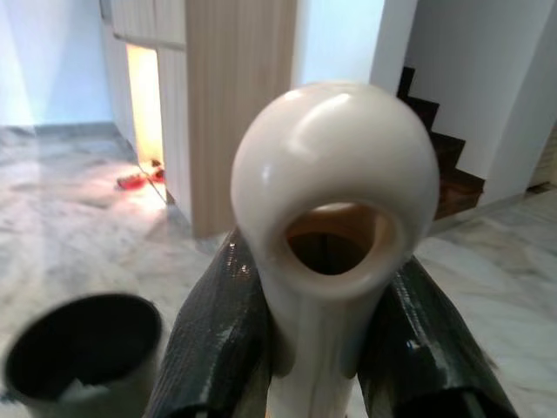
how about pixel (244, 319), is it farther than 10 cm from the camera
[A] Yes
[B] No
-> [B]
how about pixel (255, 315), is it farther than 10 cm from the camera
[A] No
[B] Yes
-> [A]
how about pixel (224, 250), is it farther than 10 cm from the camera
[A] No
[B] Yes
-> [A]
